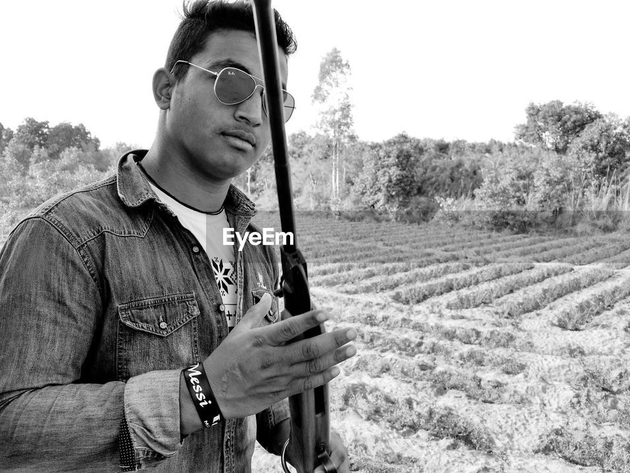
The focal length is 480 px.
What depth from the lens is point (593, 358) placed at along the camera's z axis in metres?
2.93

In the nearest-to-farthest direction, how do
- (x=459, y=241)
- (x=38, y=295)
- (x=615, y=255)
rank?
(x=38, y=295), (x=615, y=255), (x=459, y=241)

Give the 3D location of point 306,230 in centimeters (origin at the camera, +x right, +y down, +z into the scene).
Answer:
(-14, -10, 847)

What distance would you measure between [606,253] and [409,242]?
2.86m

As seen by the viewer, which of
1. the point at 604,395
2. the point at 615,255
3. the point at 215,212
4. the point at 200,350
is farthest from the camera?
the point at 615,255

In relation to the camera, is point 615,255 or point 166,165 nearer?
point 166,165

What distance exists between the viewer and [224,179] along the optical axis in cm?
69

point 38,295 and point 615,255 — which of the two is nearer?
point 38,295

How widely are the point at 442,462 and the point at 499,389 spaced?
75 centimetres

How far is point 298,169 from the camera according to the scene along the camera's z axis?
379 inches

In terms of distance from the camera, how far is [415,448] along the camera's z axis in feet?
6.85

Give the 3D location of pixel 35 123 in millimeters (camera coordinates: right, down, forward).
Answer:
(-2841, -1148, 4970)

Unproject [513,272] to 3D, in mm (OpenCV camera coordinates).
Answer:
(2253, 405, 5332)

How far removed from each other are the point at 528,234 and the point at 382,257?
188cm

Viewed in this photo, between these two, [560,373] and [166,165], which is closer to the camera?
[166,165]

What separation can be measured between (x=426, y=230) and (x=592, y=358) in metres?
4.47

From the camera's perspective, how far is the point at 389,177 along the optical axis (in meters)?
8.90

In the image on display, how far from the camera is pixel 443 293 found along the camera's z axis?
4.81 m

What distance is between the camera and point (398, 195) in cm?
870

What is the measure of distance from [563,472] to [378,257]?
4.54 metres

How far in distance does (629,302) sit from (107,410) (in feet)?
14.9

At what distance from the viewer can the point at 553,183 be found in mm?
4690

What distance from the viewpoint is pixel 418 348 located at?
3.18m
